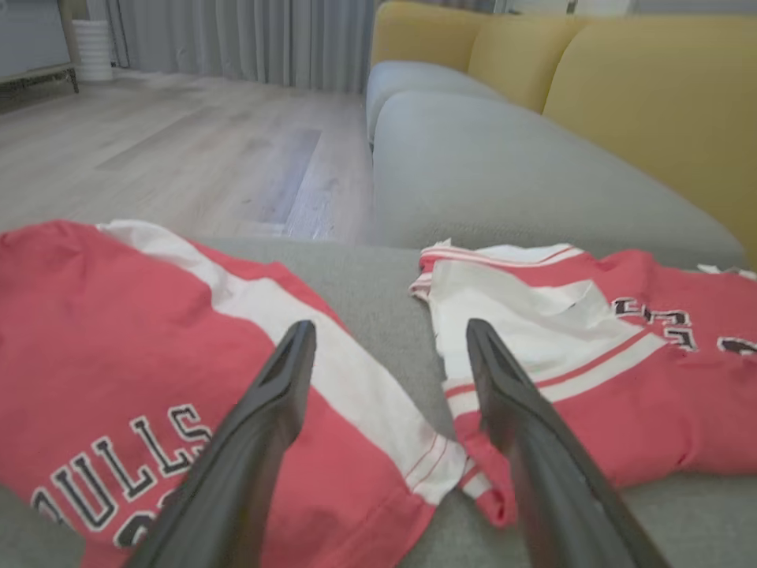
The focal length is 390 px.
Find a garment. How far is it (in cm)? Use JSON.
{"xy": [78, 353], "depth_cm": 14.0}
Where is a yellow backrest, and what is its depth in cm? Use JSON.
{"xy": [737, 103], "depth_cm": 67.0}
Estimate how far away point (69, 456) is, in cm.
12.1
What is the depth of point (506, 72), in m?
1.750
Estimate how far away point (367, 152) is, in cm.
185.7
